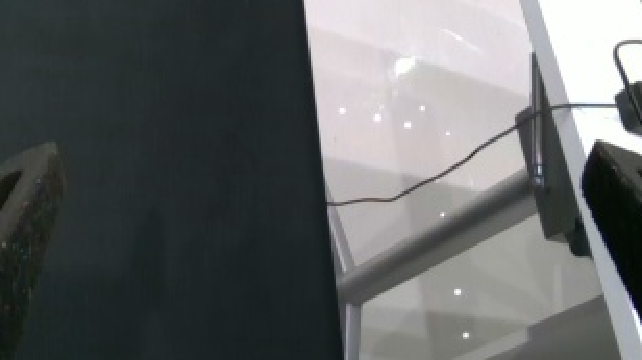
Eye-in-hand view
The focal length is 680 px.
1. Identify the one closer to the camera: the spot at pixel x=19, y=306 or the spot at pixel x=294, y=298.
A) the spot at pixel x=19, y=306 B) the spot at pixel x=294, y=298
A)
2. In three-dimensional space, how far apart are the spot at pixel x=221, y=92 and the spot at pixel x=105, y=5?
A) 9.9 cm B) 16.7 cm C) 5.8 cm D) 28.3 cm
A)
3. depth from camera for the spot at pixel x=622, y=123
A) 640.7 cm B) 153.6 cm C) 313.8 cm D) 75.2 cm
D)
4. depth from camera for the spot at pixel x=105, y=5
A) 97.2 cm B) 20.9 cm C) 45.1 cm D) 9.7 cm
C)
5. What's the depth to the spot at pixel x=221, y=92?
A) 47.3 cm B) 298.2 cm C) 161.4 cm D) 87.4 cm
A)
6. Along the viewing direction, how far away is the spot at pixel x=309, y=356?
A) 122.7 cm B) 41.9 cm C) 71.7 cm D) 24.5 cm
B)
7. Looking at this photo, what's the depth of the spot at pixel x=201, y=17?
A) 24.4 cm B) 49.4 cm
B)
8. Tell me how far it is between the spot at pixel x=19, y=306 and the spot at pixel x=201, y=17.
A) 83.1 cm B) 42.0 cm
B)
